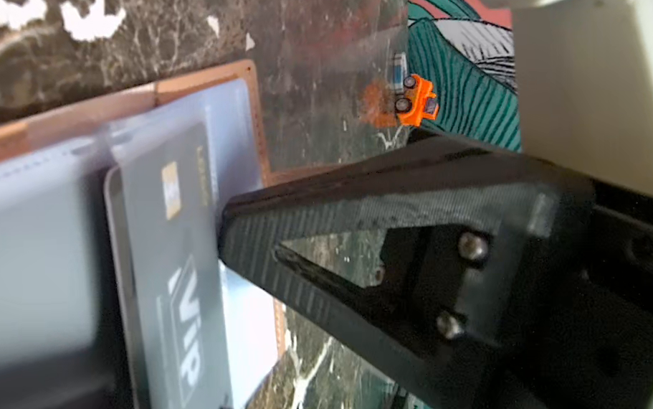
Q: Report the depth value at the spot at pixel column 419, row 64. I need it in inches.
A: Around 27in.
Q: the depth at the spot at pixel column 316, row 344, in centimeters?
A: 26cm from the camera.
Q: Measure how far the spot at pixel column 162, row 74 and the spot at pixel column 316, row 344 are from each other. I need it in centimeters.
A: Roughly 18cm.
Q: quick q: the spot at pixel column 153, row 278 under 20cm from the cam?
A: yep
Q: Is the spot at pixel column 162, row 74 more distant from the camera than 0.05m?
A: yep
